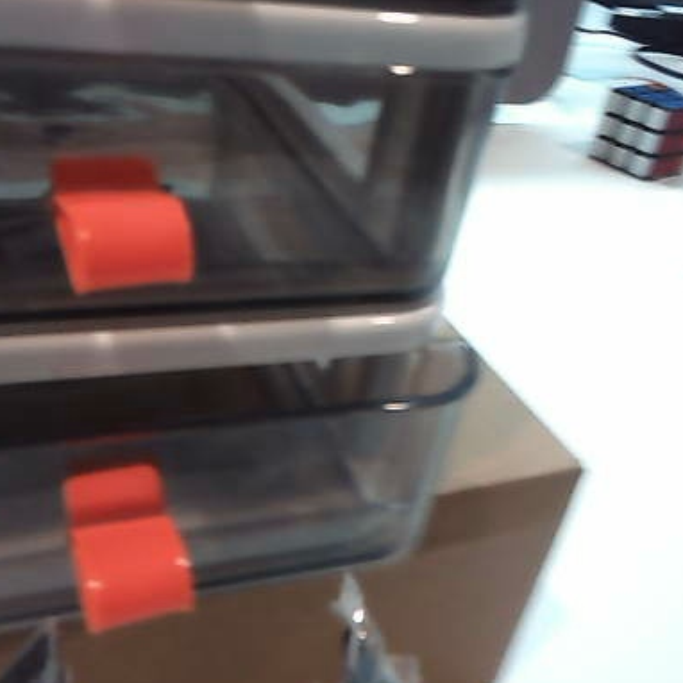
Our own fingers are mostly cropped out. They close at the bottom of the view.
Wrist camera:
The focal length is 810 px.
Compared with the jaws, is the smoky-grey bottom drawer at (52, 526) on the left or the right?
left
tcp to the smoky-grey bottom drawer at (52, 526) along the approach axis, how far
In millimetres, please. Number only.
46
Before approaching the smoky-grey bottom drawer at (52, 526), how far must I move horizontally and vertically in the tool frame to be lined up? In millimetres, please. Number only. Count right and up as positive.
-32, -21
